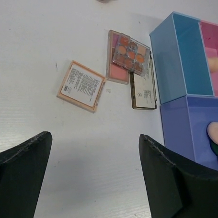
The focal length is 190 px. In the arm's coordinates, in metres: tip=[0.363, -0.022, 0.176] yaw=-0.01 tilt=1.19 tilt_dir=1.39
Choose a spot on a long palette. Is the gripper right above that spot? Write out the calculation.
Long palette: at (143, 90)
Going straight down, the gripper lands at: (57, 152)
Error right in the picture: about 0.156 m
Error up in the picture: about 0.126 m
Picture right, in the arm's axes = (cos(yaw), sin(yaw)) = (cos(-0.01), sin(-0.01)) = (1.000, -0.010)
Picture up, in the arm's axes = (-sin(yaw), cos(yaw)) = (0.010, 1.000)
Move = error right * picture right + error up * picture up = 0.156 * (1.000, -0.010) + 0.126 * (0.010, 1.000) = (0.157, 0.124) m
New position = tip + move = (0.363, -0.022) + (0.157, 0.124) = (0.520, 0.102) m
Distance to move = sqrt(0.157^2 + 0.124^2) = 0.200 m
Lined up (within 0.02 m)? 0.200 >= 0.02, so no
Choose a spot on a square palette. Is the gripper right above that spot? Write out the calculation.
Square palette: at (82, 86)
Going straight down, the gripper lands at: (57, 152)
Error right in the picture: about 0.031 m
Error up in the picture: about 0.111 m
Picture right, in the arm's axes = (cos(yaw), sin(yaw)) = (cos(-0.01), sin(-0.01)) = (1.000, -0.010)
Picture up, in the arm's axes = (-sin(yaw), cos(yaw)) = (0.010, 1.000)
Move = error right * picture right + error up * picture up = 0.031 * (1.000, -0.010) + 0.111 * (0.010, 1.000) = (0.032, 0.111) m
New position = tip + move = (0.363, -0.022) + (0.032, 0.111) = (0.395, 0.089) m
Distance to move = sqrt(0.032^2 + 0.111^2) = 0.116 m
Lined up (within 0.02 m)? 0.116 >= 0.02, so no
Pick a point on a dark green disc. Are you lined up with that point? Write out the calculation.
Dark green disc: at (214, 147)
Going straight down, the gripper lands at: (57, 152)
Error right in the picture: about 0.347 m
Error up in the picture: about 0.025 m
Picture right, in the arm's axes = (cos(yaw), sin(yaw)) = (cos(-0.01), sin(-0.01)) = (1.000, -0.010)
Picture up, in the arm's axes = (-sin(yaw), cos(yaw)) = (0.010, 1.000)
Move = error right * picture right + error up * picture up = 0.347 * (1.000, -0.010) + 0.025 * (0.010, 1.000) = (0.347, 0.022) m
New position = tip + move = (0.363, -0.022) + (0.347, 0.022) = (0.710, 0.000) m
Distance to move = sqrt(0.347^2 + 0.022^2) = 0.348 m
Lined up (within 0.02 m)? 0.348 >= 0.02, so no
